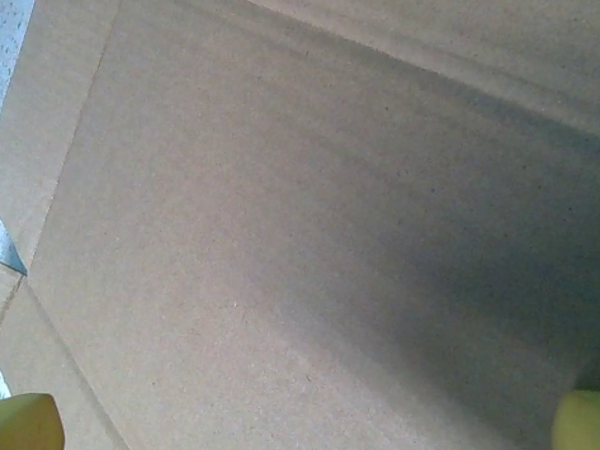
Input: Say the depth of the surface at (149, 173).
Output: Approximately 0.186 m
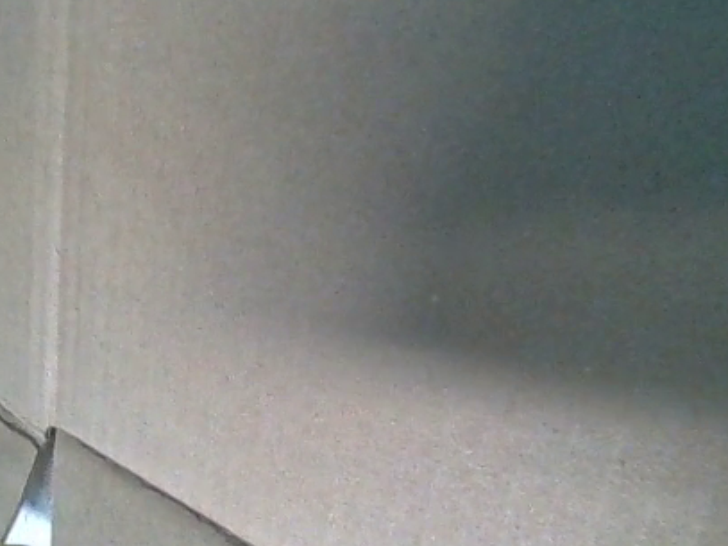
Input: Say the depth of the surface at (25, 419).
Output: Approximately 0.190 m
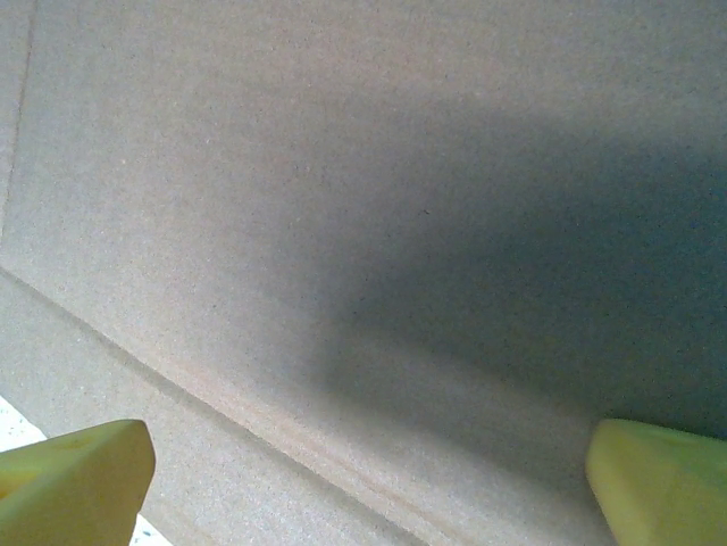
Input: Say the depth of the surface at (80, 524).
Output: Approximately 0.072 m
